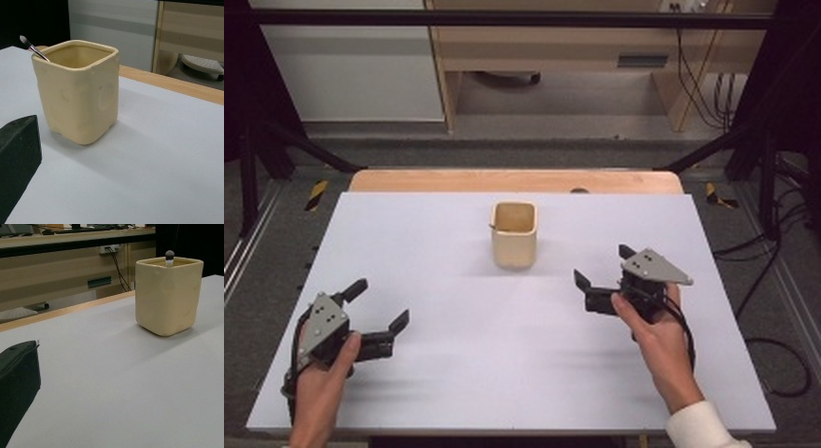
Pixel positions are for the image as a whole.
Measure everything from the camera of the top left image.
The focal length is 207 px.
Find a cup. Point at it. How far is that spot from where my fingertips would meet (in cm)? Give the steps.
Where the fingertips would meet: pixel (132, 122), depth ≈ 11.2 cm
Cup: pixel (76, 89), depth ≈ 21.3 cm
Ahead = object depth − fingertip depth = 21.3 − 11.2 = 10.1 cm
Right of the fingertips ≈ -5.0 cm
Down from the fingertips ≈ -2.7 cm
Straight-line distance = √(ahead² + right² + down²) = √(10.1² + (-5.0)² + (-2.7)²) = 11.6 cm
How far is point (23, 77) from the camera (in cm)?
43.0
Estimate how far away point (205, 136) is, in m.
0.285
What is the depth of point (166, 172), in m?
0.234
